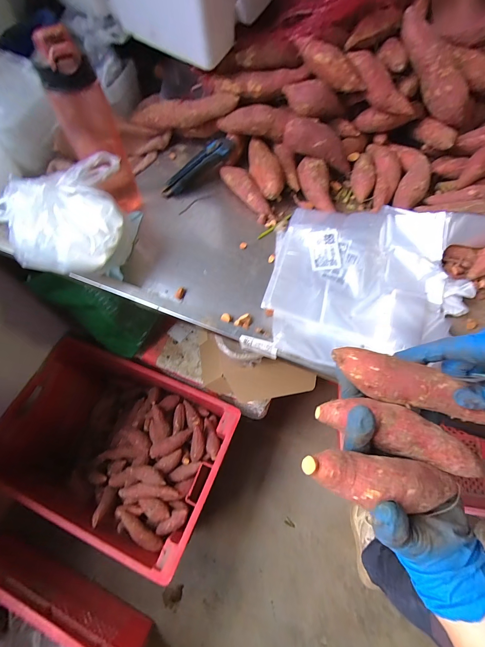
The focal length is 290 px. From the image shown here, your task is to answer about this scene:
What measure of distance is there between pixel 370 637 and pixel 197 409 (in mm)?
792

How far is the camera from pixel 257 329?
0.397 m

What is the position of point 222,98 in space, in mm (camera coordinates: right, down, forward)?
(-35, -393, 514)

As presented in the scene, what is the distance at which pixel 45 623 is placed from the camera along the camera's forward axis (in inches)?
24.64

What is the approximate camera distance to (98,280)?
42.2 centimetres

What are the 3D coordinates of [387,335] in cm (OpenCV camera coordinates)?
(18.2, 1.5, 36.8)

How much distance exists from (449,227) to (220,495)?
38.30 inches

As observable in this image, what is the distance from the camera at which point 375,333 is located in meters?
0.373

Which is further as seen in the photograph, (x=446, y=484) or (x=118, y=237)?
(x=118, y=237)

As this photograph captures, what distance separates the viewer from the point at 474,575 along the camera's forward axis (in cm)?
22.0

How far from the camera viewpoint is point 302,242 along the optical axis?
1.438ft

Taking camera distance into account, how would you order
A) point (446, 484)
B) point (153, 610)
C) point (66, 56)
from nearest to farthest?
point (446, 484) → point (66, 56) → point (153, 610)

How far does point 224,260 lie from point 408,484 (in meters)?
0.363

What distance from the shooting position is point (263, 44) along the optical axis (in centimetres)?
47.1

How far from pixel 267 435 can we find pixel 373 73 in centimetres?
103.3

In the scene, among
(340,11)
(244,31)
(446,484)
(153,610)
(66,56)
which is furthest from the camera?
(153,610)

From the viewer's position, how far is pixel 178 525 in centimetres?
76.0

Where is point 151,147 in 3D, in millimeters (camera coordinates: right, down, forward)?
(-180, -345, 578)

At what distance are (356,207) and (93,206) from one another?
0.413 meters

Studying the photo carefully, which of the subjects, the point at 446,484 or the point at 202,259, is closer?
the point at 446,484

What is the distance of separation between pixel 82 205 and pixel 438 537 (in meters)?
0.510

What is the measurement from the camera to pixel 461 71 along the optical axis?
475 mm
